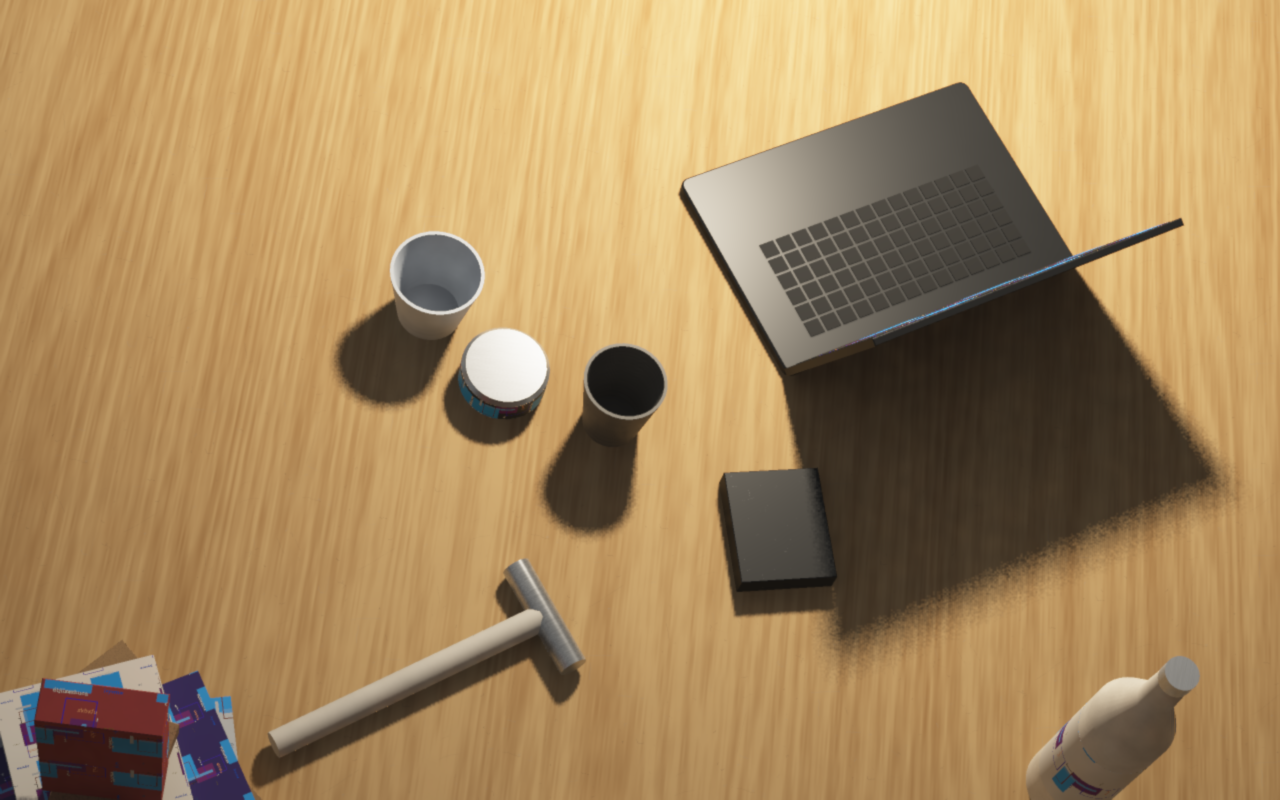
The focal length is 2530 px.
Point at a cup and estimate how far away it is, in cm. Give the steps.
Location: (435, 283)
Endpoints: (402, 325), (460, 238)
Span in the image = √((460 − 402)² + (325 − 238)²) = 105 px
True span ≈ 10.0 cm
Depth = focal length × true span ÷ span in the image = 2530 × 10.0 ÷ 105 = 241.0 cm
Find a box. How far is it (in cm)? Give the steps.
Location: (777, 529)
Endpoints: (768, 470), (787, 588)
Span in the image = √((787 − 768)² + (588 − 470)²) = 120 px
True span ≈ 11.8 cm
Depth = focal length × true span ÷ span in the image = 2530 × 11.8 ÷ 120 = 248.8 cm
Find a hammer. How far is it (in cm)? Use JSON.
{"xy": [445, 663], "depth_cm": 226.5}
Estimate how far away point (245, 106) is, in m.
2.513
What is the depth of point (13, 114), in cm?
246.4
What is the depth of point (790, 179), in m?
2.573
